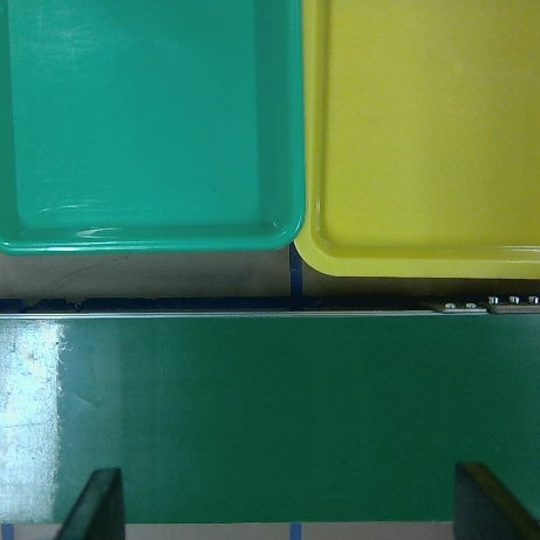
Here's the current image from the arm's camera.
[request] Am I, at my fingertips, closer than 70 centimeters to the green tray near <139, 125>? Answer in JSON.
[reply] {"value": true}
